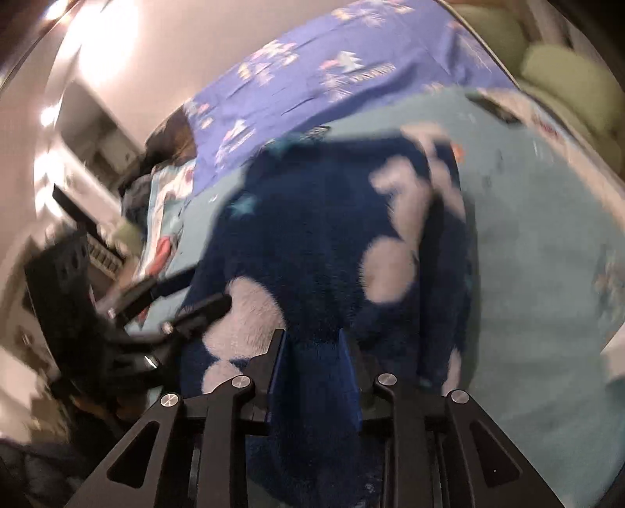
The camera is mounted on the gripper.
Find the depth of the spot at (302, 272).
0.134 m.

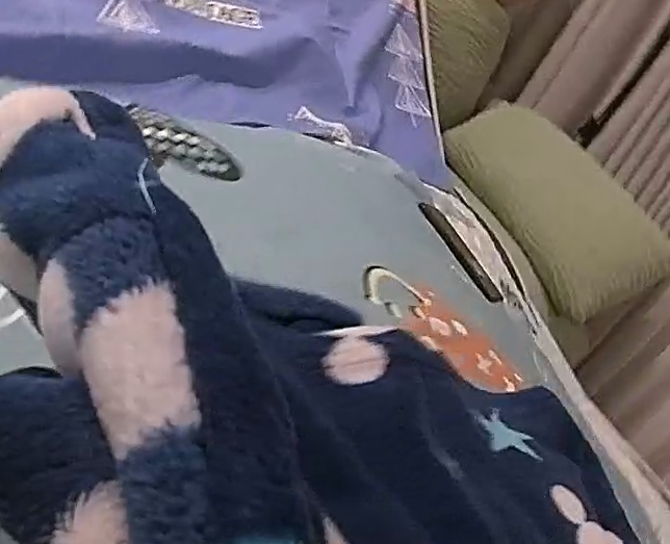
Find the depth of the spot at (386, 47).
1.129 m.

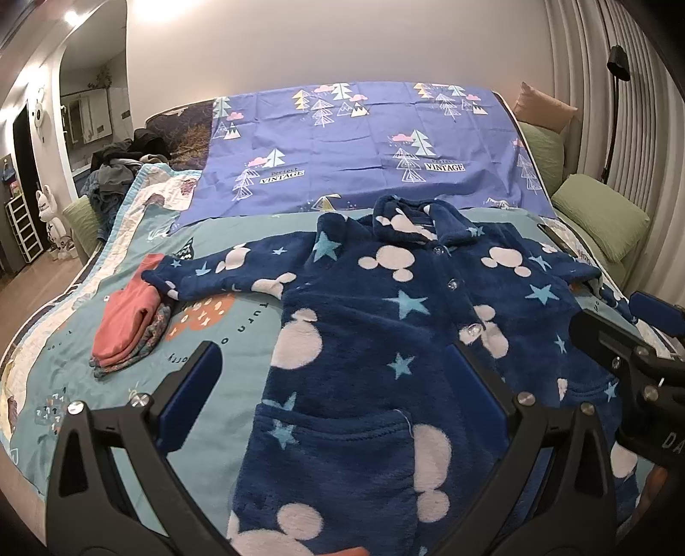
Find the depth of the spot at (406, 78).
1.043 m.

